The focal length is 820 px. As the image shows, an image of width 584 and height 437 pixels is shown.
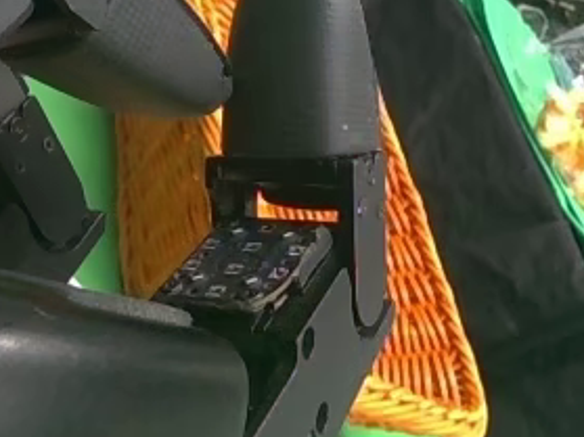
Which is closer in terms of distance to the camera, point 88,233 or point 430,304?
point 88,233

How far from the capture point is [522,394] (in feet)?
2.91

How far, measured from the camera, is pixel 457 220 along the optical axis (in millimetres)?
992

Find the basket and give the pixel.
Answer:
(417, 375)

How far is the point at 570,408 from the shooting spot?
2.807 ft

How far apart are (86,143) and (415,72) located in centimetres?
77.3

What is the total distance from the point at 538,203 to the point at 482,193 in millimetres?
69

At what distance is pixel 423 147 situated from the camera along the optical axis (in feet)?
3.43

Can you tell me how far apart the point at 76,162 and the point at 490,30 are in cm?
82.8

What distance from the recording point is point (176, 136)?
1.126 feet

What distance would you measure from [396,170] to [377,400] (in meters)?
0.19

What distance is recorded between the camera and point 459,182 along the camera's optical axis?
1.01m

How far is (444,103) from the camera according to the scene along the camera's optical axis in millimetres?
1051

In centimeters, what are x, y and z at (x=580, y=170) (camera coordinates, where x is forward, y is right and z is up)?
(101.2, 35.6, 6.1)

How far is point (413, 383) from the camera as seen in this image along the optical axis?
0.42 meters

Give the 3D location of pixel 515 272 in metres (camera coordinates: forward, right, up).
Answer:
(0.932, 0.252, -0.060)
